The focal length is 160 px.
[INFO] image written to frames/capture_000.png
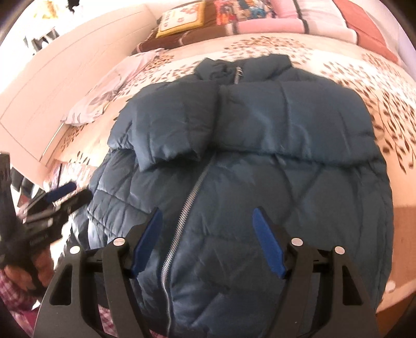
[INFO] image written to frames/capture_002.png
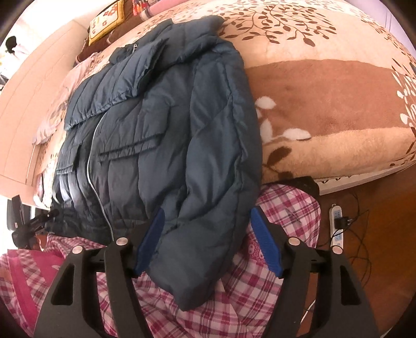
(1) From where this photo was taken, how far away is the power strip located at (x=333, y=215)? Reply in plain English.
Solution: 48.4 centimetres, roughly.
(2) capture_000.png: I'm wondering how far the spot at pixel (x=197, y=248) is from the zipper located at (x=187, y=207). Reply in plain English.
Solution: I'd say 4.9 centimetres.
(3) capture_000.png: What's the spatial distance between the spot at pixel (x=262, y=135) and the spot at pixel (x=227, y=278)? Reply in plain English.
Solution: I get 17.2 centimetres.
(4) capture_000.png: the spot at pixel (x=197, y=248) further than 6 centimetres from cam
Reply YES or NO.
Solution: YES
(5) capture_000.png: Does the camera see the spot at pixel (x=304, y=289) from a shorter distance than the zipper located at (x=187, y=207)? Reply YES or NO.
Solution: YES
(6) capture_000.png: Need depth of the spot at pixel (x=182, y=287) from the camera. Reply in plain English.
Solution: I'd say 14.0 centimetres.
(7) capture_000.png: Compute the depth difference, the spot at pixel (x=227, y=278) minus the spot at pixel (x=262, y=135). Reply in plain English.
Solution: Estimated -7.0 centimetres.
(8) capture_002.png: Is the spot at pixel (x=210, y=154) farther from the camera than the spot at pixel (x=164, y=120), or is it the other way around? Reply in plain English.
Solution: The spot at pixel (x=164, y=120) is further away.
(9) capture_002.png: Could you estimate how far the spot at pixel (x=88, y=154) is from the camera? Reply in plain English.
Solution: 23.8 centimetres.
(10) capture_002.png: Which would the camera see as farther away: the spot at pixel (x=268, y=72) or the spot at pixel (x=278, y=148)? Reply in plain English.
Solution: That would be the spot at pixel (x=268, y=72).
